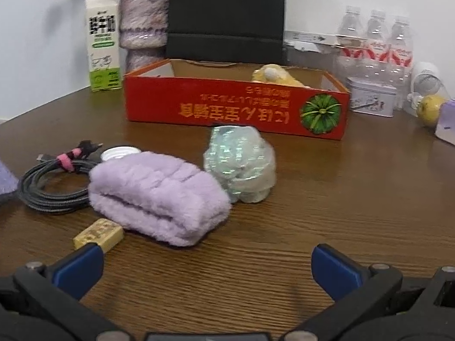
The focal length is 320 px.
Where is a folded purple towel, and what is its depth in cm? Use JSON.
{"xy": [155, 194], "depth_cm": 21.1}
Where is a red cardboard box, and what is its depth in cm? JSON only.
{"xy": [233, 109], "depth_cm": 44.8}
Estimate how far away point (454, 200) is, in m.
0.29
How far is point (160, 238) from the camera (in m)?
0.22
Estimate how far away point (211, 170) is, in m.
0.27
